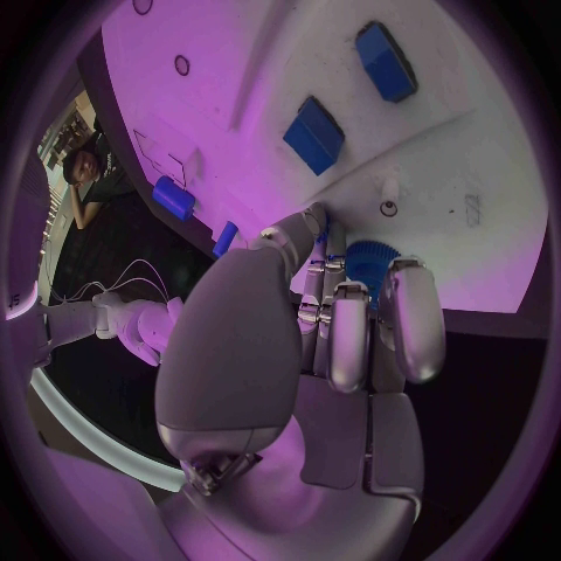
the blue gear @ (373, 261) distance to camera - 11.4 cm
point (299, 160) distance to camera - 8.3 cm
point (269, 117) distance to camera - 6.7 cm
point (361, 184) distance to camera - 8.2 cm
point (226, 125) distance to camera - 7.9 cm
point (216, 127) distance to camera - 9.1 cm
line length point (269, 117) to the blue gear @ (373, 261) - 10.8 cm
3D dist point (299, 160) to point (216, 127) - 6.8 cm
